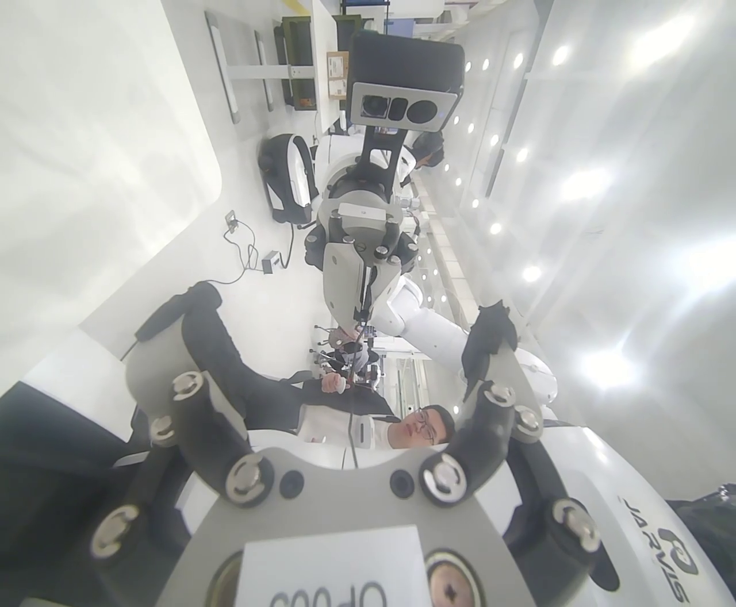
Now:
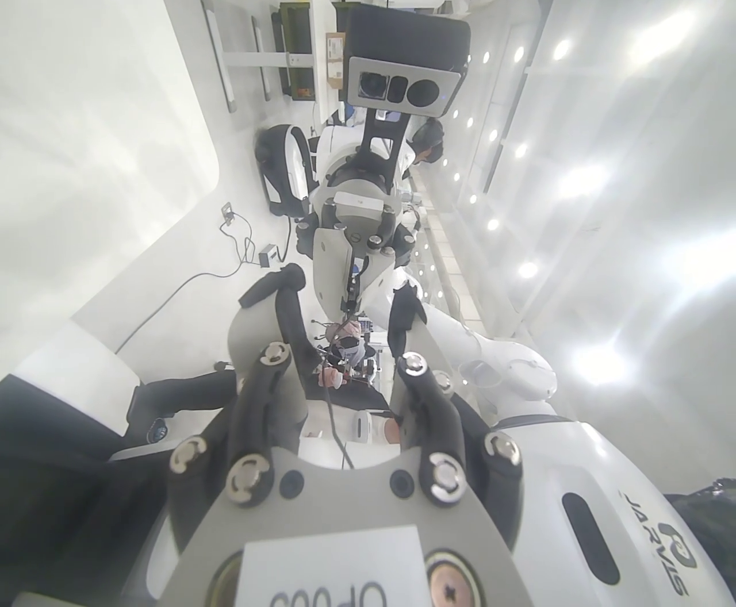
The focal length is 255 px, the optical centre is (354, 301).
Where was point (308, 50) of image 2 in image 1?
[309, 62]
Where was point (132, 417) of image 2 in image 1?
[136, 423]
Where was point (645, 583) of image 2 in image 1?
[645, 589]
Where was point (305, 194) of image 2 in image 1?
[307, 201]
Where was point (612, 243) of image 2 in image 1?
[617, 245]
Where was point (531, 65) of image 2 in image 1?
[530, 71]
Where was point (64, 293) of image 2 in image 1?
[71, 301]
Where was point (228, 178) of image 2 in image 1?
[232, 186]
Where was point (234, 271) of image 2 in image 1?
[237, 278]
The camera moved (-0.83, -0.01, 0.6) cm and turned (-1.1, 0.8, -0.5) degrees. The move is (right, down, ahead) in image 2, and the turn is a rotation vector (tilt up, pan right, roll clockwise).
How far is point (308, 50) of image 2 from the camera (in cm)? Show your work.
In image 1: (309, 62)
Lens distortion: small
With the camera's turn undone = (309, 62) rotated by (1.1, -0.8, 0.5) degrees = (307, 52)
Disparity in y = 52 - 50 = 2 px, too small to triangulate
Depth by eye ≈ 227.3 cm
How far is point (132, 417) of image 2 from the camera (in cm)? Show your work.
In image 1: (136, 423)
Lens distortion: small
With the camera's turn undone = (136, 423) rotated by (1.1, -0.8, 0.5) degrees = (131, 417)
Disparity in x = 131 - 132 = -1 px, too small to triangulate
Depth by eye ≈ 65.6 cm
